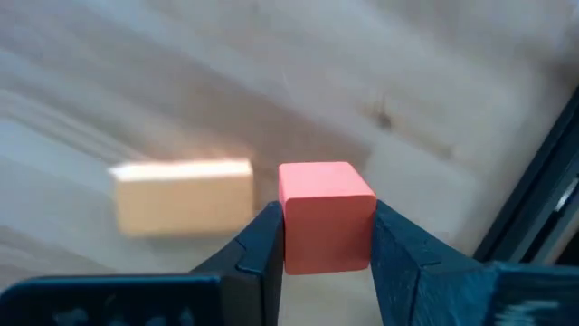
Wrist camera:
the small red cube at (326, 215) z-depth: 9 cm.
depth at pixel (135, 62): 13 cm.
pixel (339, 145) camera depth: 15 cm.
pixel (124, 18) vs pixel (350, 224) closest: Pixel (350, 224).
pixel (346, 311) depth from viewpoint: 17 cm.
